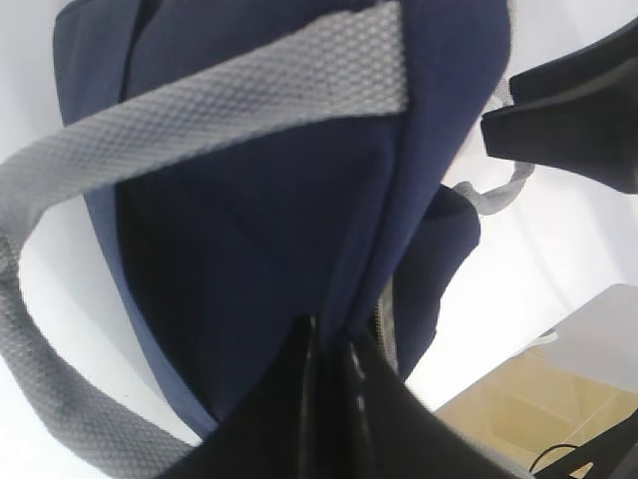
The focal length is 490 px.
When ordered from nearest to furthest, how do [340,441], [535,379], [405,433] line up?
[405,433]
[340,441]
[535,379]

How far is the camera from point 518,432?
1.385 m

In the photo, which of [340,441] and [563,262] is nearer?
[340,441]

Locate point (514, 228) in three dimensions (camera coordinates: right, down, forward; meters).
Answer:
(0.164, 0.004, 0.412)

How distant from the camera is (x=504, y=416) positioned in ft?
4.458

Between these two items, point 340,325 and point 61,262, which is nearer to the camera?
point 340,325

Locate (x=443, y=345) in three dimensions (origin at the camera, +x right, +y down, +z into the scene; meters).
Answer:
(0.095, 0.094, 0.375)

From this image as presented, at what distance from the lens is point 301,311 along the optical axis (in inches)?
4.82

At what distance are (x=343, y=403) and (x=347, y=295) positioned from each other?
2.2 centimetres

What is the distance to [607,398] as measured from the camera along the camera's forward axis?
158.0 centimetres

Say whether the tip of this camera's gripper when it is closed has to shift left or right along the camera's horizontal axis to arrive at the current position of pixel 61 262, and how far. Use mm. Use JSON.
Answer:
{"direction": "left", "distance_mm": 131}

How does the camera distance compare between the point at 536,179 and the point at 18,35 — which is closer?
the point at 18,35

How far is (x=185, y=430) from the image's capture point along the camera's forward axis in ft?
0.917

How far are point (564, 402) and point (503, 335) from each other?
1292mm

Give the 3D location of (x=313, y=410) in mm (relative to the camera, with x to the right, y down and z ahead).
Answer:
(-1, 32, 83)

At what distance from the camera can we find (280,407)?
79 millimetres

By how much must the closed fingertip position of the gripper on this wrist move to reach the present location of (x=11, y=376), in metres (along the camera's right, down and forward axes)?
(-0.151, 0.043, 0.119)

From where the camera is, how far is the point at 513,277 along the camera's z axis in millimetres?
414

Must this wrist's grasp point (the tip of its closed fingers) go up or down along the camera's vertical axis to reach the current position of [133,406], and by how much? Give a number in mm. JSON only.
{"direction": "down", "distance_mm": 67}

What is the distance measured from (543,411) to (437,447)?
1.592 m

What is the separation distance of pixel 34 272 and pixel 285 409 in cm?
21.2

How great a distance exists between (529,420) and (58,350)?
1.457m

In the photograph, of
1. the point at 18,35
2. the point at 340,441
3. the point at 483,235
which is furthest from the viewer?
the point at 483,235

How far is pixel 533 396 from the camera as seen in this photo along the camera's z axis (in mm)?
1413

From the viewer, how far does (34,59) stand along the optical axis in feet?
0.784

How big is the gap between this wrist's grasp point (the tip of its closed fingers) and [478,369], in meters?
0.316
